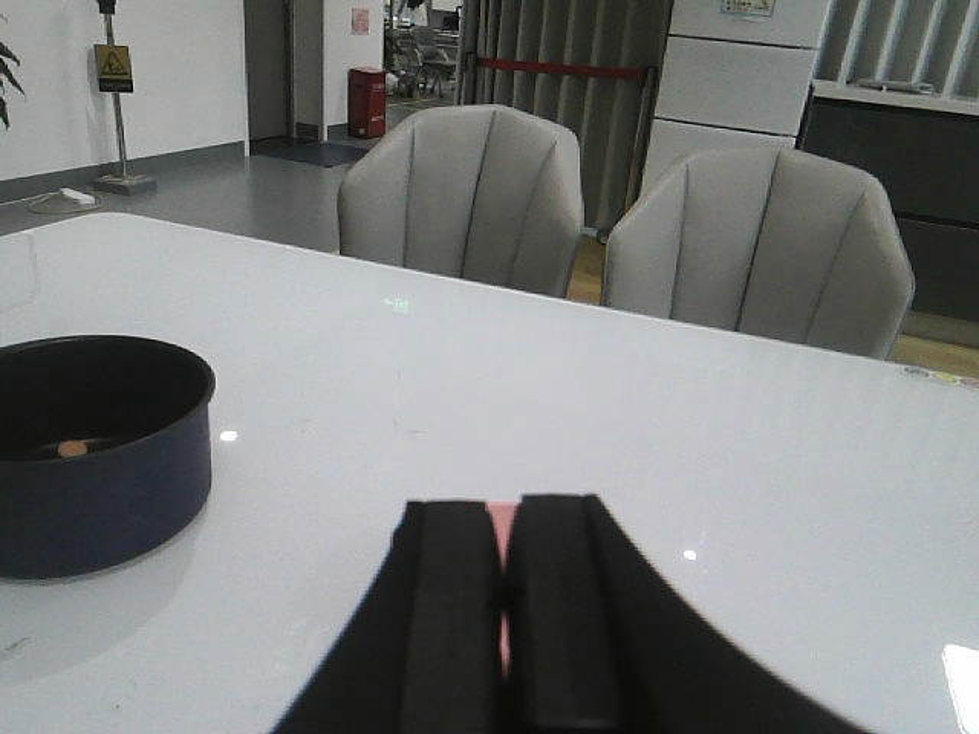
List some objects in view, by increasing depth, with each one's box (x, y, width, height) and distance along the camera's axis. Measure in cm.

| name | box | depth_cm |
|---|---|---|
| dark blue round pot | [0, 335, 214, 243] | 56.3 |
| grey office chair | [603, 148, 312, 210] | 127.0 |
| grey office chair | [338, 106, 245, 191] | 145.0 |

